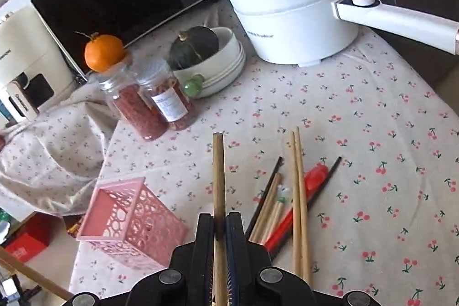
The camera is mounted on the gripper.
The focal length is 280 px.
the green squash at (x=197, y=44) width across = 10.1 cm
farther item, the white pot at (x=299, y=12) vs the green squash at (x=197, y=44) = the green squash
